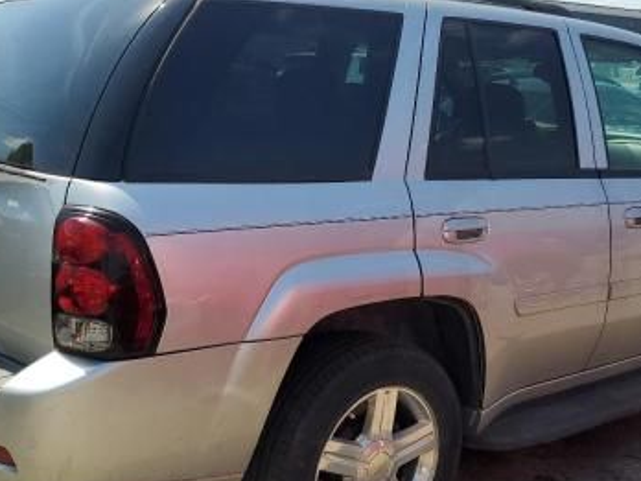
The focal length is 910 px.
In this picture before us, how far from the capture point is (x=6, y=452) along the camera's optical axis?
243cm

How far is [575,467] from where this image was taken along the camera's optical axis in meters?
3.85

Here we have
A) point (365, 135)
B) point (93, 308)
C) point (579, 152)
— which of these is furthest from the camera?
point (579, 152)

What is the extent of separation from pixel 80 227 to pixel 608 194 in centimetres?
209

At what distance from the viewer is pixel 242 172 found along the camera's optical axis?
2.57 metres

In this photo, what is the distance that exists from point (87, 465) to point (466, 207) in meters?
1.43

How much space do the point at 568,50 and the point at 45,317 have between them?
2246 mm

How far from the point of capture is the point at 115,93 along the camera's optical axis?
248 centimetres

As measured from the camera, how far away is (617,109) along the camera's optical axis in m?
3.71

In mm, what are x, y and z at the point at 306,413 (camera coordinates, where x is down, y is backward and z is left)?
(510, -2672, 39)

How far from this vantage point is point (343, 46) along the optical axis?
2.90 meters

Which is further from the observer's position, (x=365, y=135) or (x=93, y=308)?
(x=365, y=135)

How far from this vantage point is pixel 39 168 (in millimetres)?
2543

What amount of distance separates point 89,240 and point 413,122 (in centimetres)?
115

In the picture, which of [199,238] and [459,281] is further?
[459,281]

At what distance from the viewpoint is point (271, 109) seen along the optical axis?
8.83ft

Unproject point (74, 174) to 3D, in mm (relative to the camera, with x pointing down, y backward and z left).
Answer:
(-173, -2439, 640)

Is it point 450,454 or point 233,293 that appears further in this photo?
point 450,454

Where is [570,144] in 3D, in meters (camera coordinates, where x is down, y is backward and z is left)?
(-0.37, -3.47, -0.97)

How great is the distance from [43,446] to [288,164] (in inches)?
39.9

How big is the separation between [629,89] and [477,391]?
61.0 inches

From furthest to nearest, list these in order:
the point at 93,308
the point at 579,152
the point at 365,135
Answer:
the point at 579,152
the point at 365,135
the point at 93,308

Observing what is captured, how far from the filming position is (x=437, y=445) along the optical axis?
10.1 feet
